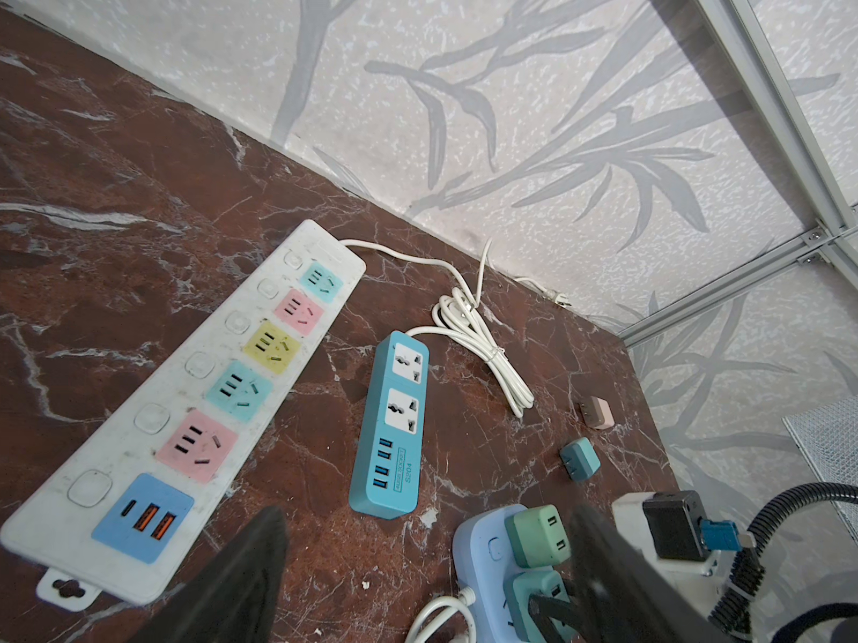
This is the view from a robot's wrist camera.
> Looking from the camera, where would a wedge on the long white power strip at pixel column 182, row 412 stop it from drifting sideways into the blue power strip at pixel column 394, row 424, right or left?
right
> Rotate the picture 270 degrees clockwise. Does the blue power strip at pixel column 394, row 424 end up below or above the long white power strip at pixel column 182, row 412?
above
